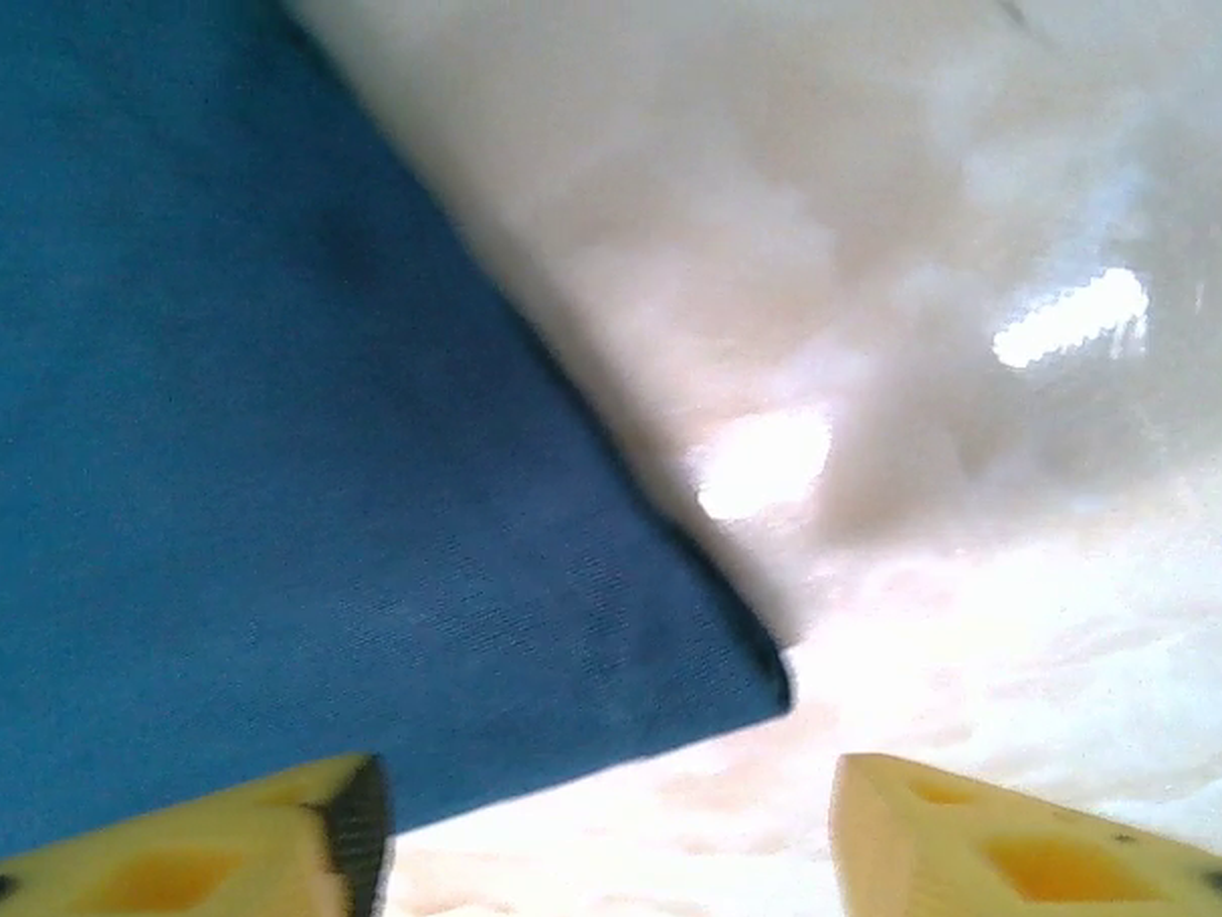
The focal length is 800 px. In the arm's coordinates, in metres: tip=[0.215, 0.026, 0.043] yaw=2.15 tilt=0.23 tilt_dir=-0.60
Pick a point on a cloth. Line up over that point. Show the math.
Cloth: at (293, 510)
Spot straight below the gripper: (655, 612)
Offset right in the picture: about -0.058 m
Offset up in the picture: about 0.013 m
Picture right, in the arm's axes = (cos(yaw), sin(yaw)) = (cos(2.15), sin(2.15)) = (-0.547, 0.837)
Picture up, in the arm's axes = (-sin(yaw), cos(yaw)) = (-0.837, -0.547)
Move = offset right * picture right + offset up * picture up = -0.058 * (-0.547, 0.837) + 0.013 * (-0.837, -0.547) = (0.021, -0.056) m
Target = tip + move = (0.215, 0.026) + (0.021, -0.056) = (0.236, -0.030) m
Length of the move = sqrt(0.021^2 + (-0.056)^2) = 0.060 m
Lined up to begin with (within 0.02 m)? 0.060 >= 0.02, so no
